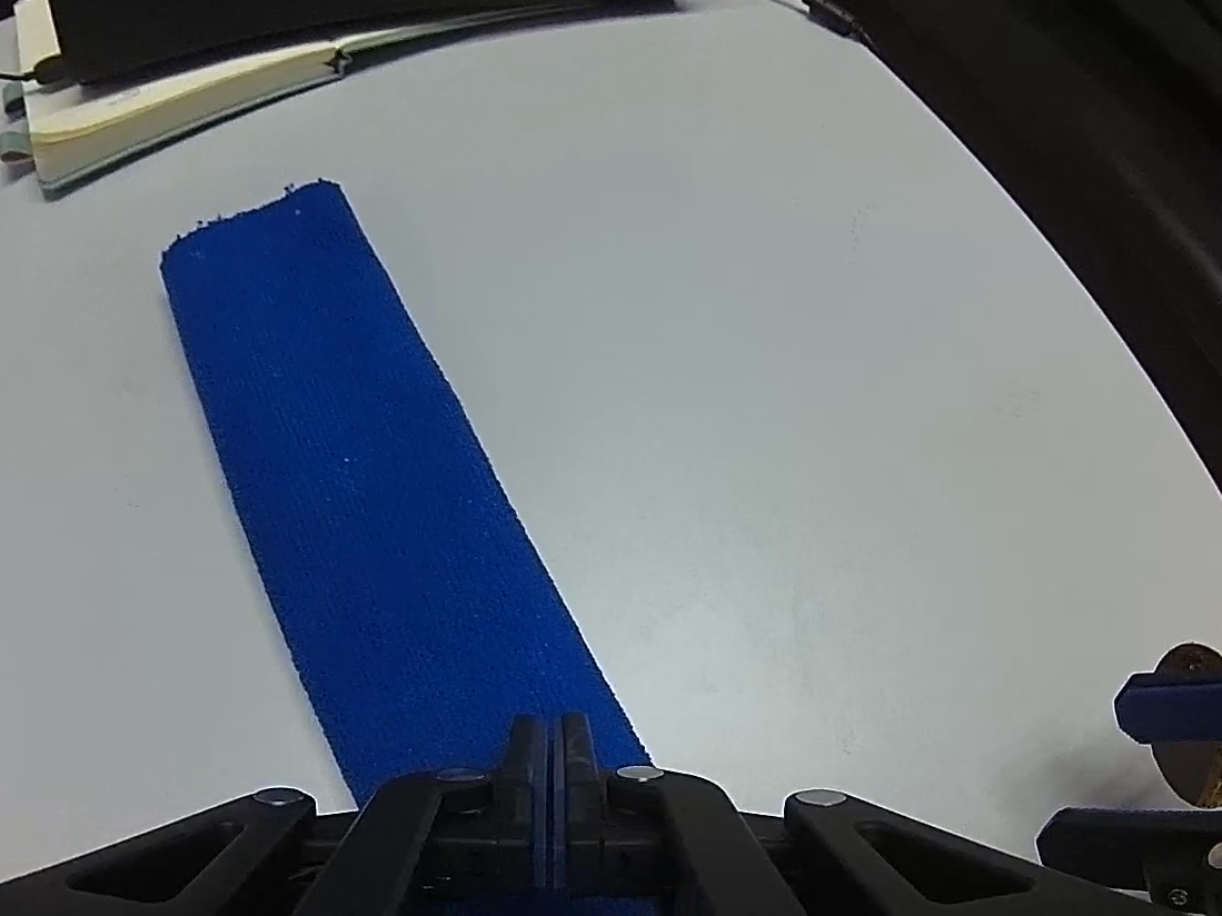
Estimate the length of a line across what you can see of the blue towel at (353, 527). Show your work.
Physical span: about 6.9 cm
Opposite edges: (260, 574), (487, 460)
Span in the image = sqrt((487 - 260)^2 + (574 - 460)^2) = 254 px
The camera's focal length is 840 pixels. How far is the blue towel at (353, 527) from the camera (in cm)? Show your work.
Depth = focal length * physical span / span in the image = 840 * 6.9 / 254 = 22.8 cm
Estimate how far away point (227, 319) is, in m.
0.246
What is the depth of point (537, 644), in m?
0.208
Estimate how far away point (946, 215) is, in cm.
31.8
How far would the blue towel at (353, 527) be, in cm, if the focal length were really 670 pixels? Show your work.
Depth = focal length * physical span / span in the image = 670 * 6.9 / 254 = 18.2 cm
